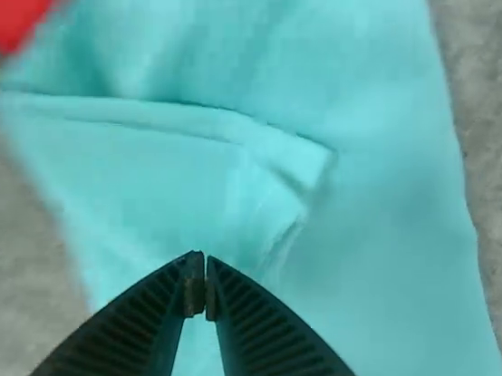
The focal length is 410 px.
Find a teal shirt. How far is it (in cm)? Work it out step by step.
Pixel: (369, 161)
Endpoints: (43, 197), (465, 197)
Span in the image = 465 - 43 = 422 px
True span ≈ 14.9 cm
Depth = focal length * true span / span in the image = 410 * 14.9 / 422 = 14.5 cm
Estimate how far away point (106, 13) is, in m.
0.113
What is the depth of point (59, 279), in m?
0.161
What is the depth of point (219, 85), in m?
0.123
